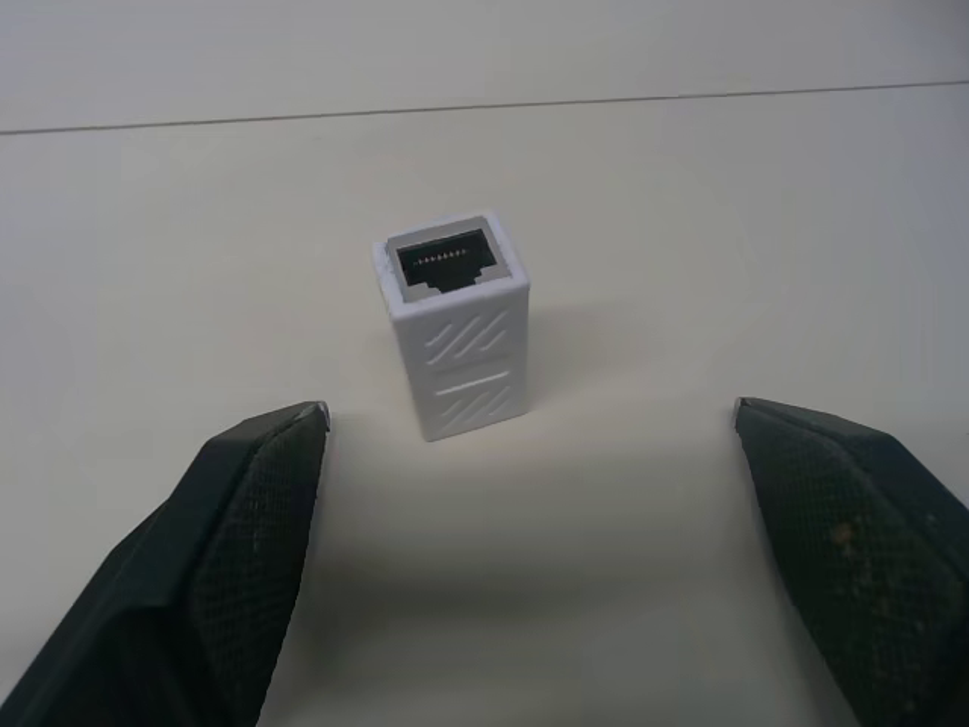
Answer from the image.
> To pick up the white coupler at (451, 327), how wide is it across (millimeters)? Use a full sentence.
Side to side, the width of the white coupler at (451, 327) is about 20 mm.
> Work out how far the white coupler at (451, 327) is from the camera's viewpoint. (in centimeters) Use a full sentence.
The white coupler at (451, 327) appears at a camera distance of 8.8 cm.
